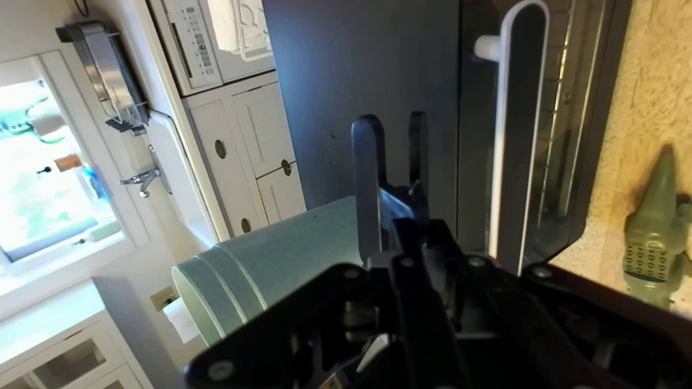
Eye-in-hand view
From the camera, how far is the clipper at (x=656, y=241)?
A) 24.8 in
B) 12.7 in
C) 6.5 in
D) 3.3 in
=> B
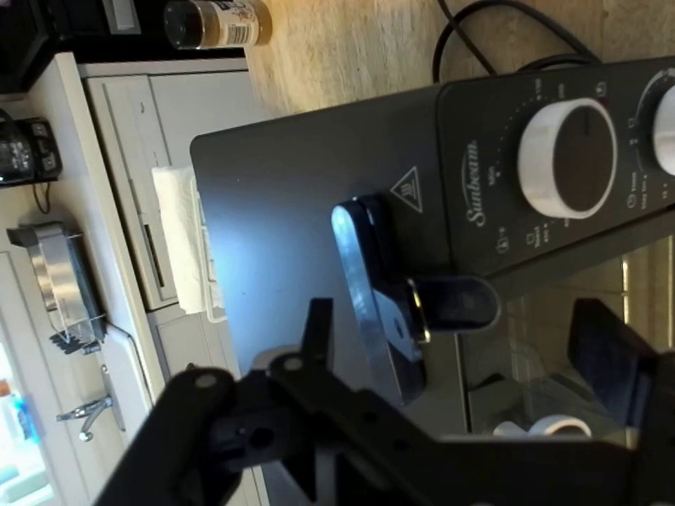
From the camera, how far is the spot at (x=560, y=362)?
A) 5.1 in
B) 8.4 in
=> B
